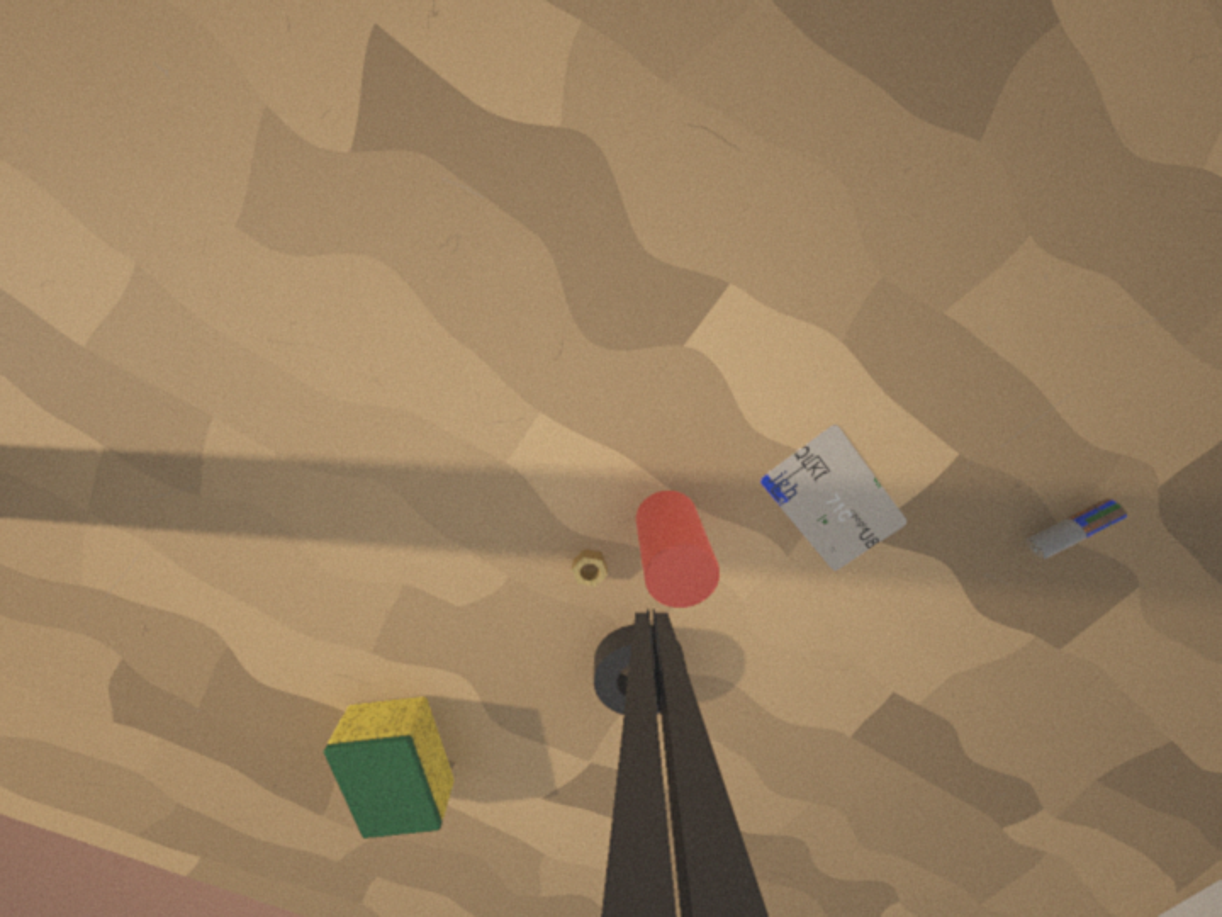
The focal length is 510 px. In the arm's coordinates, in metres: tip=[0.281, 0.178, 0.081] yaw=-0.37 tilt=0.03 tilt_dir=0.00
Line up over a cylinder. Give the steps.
Cylinder: at (676, 551)
Where the gripper would land: (623, 445)
Offset right in the picture ≈ 0.022 m
Offset up in the picture ≈ -0.032 m
Picture right, in the arm's axes = (cos(yaw), sin(yaw)) = (cos(-0.37), sin(-0.37)) = (0.932, -0.362)
Picture up, in the arm's axes = (-sin(yaw), cos(yaw)) = (0.362, 0.932)
Move = offset right × picture right + offset up × picture up = 0.022 × (0.932, -0.362) + (-0.032) × (0.362, 0.932) = (0.009, -0.038) m
New position = tip + move = (0.281, 0.178) + (0.009, -0.038) = (0.290, 0.140) m
Distance to move = √(0.009² + (-0.038)²) = 0.039 m
Lined up to begin with (within 0.02 m)? 0.039 ≥ 0.02, so no
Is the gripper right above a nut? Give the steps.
Nut: at (589, 559)
Where the gripper would land: (623, 445)
Offset right in the picture ≈ -0.021 m
Offset up in the picture ≈ -0.070 m
Picture right, in the arm's axes = (cos(yaw), sin(yaw)) = (cos(-0.37), sin(-0.37)) = (0.932, -0.362)
Picture up, in the arm's axes = (-sin(yaw), cos(yaw)) = (0.362, 0.932)
Move = offset right × picture right + offset up × picture up = -0.021 × (0.932, -0.362) + (-0.070) × (0.362, 0.932) = (-0.045, -0.058) m
New position = tip + move = (0.281, 0.178) + (-0.045, -0.058) = (0.236, 0.120) m
Distance to move = √((-0.045)² + (-0.058)²) = 0.073 m
Lined up (within 0.02 m)? 0.073 ≥ 0.02, so no
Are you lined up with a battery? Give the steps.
Battery: at (1076, 528)
Where the gripper would land: (623, 445)
Offset right in the picture ≈ 0.273 m
Offset up in the picture ≈ -0.054 m
Picture right, in the arm's axes = (cos(yaw), sin(yaw)) = (cos(-0.37), sin(-0.37)) = (0.932, -0.362)
Picture up, in the arm's axes = (-sin(yaw), cos(yaw)) = (0.362, 0.932)
Move = offset right × picture right + offset up × picture up = 0.273 × (0.932, -0.362) + (-0.054) × (0.362, 0.932) = (0.235, -0.149) m
New position = tip + move = (0.281, 0.178) + (0.235, -0.149) = (0.516, 0.029) m
Distance to move = √(0.235² + (-0.149)²) = 0.278 m
Lined up (within 0.02 m)? 0.278 ≥ 0.02, so no
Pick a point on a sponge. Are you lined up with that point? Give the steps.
Sponge: at (391, 766)
Where the gripper would land: (623, 445)
Offset right in the picture ≈ -0.152 m
Offset up in the picture ≈ -0.206 m
Picture right, in the arm's axes = (cos(yaw), sin(yaw)) = (cos(-0.37), sin(-0.37)) = (0.932, -0.362)
Picture up, in the arm's axes = (-sin(yaw), cos(yaw)) = (0.362, 0.932)
Move = offset right × picture right + offset up × picture up = -0.152 × (0.932, -0.362) + (-0.206) × (0.362, 0.932) = (-0.216, -0.137) m
New position = tip + move = (0.281, 0.178) + (-0.216, -0.137) = (0.065, 0.041) m
Distance to move = √((-0.216)² + (-0.137)²) = 0.256 m
Lined up (within 0.02 m)? 0.256 ≥ 0.02, so no
